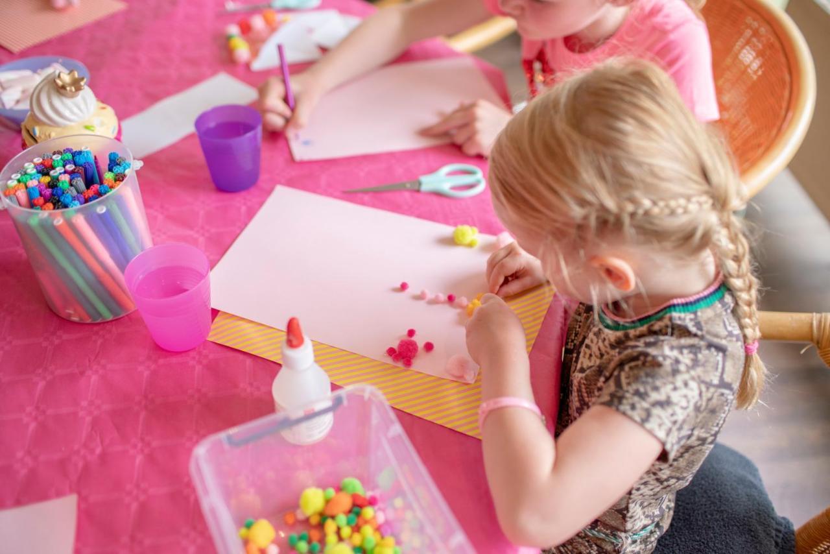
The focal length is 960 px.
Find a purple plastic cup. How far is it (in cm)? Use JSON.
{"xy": [172, 294], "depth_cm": 87.0}
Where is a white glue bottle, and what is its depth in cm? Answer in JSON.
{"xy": [302, 388], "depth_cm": 77.2}
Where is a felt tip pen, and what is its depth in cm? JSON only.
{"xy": [285, 76], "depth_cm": 109.8}
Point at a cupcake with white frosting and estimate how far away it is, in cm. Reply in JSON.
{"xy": [67, 110], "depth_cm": 92.5}
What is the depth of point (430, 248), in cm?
96.8
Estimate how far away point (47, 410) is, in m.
0.814
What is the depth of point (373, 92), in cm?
117.6
